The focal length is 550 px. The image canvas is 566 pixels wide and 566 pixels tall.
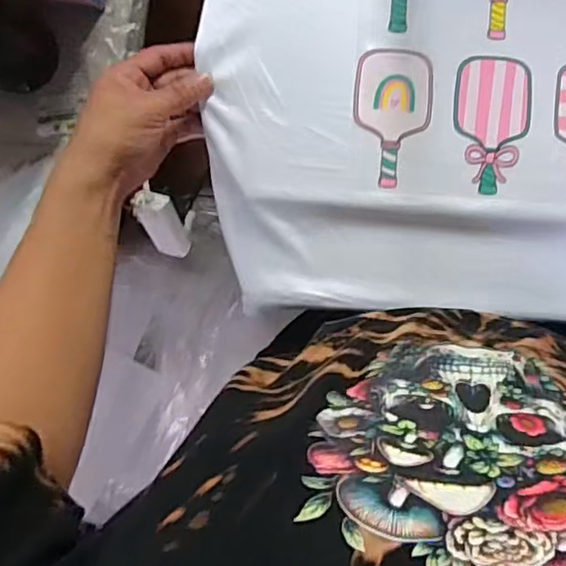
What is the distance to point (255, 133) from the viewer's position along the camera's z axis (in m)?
0.478

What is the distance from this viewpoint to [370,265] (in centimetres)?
48.7

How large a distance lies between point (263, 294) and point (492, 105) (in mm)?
259

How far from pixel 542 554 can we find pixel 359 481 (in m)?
0.073

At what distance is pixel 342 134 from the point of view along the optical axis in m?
0.463

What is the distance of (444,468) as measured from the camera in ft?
0.819

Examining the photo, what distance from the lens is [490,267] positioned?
46.6 centimetres

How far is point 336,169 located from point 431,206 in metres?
0.088

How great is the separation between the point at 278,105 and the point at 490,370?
0.282m

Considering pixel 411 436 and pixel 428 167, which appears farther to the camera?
pixel 428 167

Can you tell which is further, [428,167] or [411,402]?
[428,167]

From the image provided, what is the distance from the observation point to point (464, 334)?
0.393 meters

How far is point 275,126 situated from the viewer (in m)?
0.474

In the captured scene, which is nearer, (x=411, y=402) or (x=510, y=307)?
(x=411, y=402)

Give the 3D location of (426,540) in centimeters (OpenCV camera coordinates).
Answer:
(5.5, 9.1, 21.3)

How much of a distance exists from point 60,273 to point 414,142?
281 mm

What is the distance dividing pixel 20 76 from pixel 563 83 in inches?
22.47

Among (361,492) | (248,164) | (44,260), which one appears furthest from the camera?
(248,164)

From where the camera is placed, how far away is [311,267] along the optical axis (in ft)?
1.624

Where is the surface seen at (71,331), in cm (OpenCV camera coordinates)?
(-13.7, 2.8, 44.2)

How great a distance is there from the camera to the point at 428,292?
485 millimetres

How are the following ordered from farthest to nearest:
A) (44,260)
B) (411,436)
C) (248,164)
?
(248,164) > (44,260) > (411,436)

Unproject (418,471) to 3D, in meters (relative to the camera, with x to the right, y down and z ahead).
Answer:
(0.060, 0.079, 0.247)
